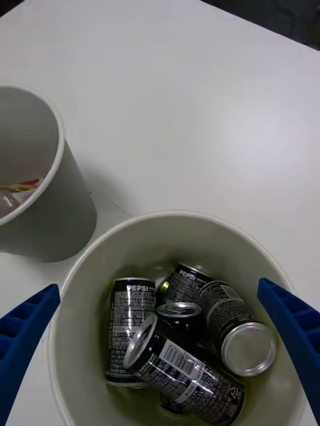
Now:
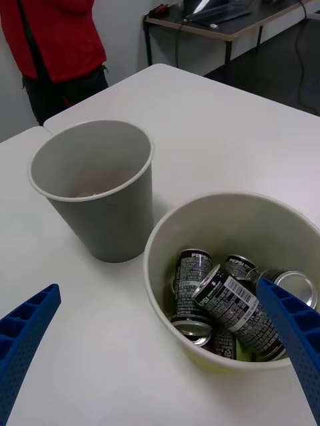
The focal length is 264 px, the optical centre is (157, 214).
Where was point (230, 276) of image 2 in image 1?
[168, 339]
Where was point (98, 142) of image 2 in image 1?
out of view
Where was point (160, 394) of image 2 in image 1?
hidden
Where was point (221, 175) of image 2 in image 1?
[175, 134]
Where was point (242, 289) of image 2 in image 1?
[183, 356]
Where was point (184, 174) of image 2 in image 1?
[130, 135]
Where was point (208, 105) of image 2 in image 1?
[159, 30]
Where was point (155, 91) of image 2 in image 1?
[89, 9]
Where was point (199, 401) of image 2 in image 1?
hidden
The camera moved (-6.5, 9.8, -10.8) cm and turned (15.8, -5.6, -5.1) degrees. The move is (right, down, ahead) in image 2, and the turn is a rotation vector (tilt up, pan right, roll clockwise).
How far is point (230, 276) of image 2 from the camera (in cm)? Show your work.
In image 1: (168, 339)
Lens distortion: small
Corrected for the turn = (168, 339) rotated by (-15.8, 5.6, 5.1) degrees = (182, 448)
Parallax in y = 448 - 276 = 172 px
Pixels from centre = 448 - 214 = 234 px
Depth = (focal length * move down - pixels from centre * move ahead) / parallax = (264 * 9.8 - 234 * (-10.8)) / 172 = (2587.2 - (-2527.2)) / 172 = 5114.4 / 172 = 29.7 cm
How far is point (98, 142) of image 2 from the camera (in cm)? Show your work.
In image 1: out of view, so can't triangulate
Estimated depth ~ 52.3 cm
